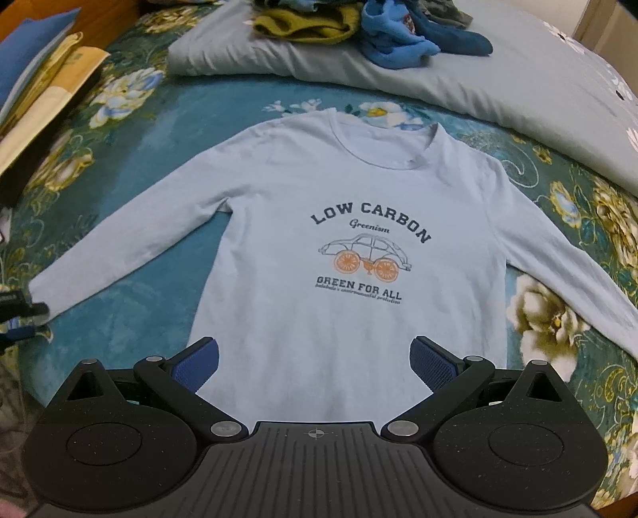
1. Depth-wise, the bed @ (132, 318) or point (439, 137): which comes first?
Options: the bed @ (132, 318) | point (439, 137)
the bed @ (132, 318)
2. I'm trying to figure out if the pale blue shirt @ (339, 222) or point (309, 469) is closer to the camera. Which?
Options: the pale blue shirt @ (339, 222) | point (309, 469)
point (309, 469)
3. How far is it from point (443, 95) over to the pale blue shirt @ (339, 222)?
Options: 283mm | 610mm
283mm
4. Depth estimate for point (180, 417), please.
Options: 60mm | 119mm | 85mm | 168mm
60mm
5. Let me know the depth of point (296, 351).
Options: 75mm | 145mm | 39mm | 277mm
277mm
